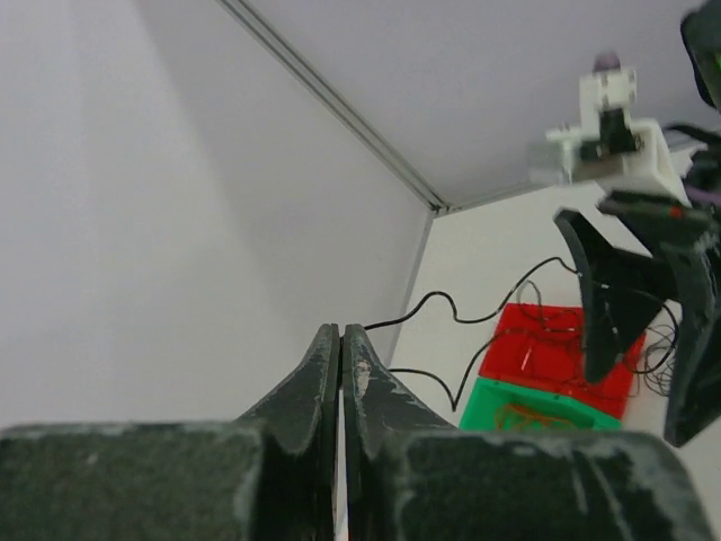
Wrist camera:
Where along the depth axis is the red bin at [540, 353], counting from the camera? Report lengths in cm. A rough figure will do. Looking through the camera, the red bin at [540, 353] is about 73 cm away.
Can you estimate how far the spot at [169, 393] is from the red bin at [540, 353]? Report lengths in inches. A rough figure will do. Measured point to point, the red bin at [540, 353] and the spot at [169, 393] are 21 in apart.
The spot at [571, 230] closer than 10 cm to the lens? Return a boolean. false
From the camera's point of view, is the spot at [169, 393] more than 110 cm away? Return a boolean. false
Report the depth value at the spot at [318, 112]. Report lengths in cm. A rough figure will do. Relative to the camera, the spot at [318, 112] sits at a depth of 97 cm.
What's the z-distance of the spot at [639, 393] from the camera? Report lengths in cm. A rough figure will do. Measured from the camera, the spot at [639, 393] is 61 cm away.
